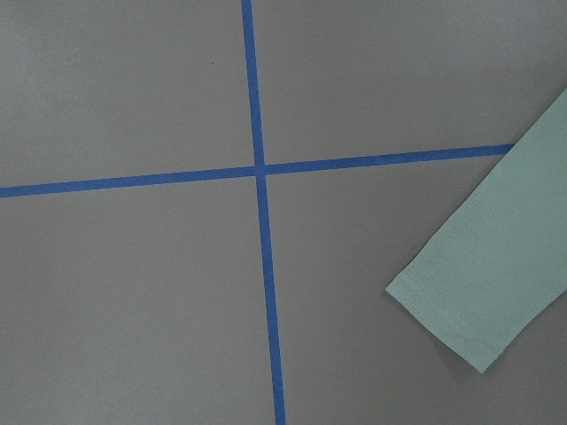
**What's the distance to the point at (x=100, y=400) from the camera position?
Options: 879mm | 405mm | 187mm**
405mm

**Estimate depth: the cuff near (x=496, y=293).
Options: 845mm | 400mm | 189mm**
400mm

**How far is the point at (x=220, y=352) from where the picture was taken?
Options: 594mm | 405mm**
405mm

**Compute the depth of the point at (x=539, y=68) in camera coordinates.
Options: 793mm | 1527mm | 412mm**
412mm

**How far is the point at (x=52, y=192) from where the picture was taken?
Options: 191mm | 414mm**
414mm

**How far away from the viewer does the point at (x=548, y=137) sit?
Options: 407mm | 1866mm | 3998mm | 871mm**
407mm

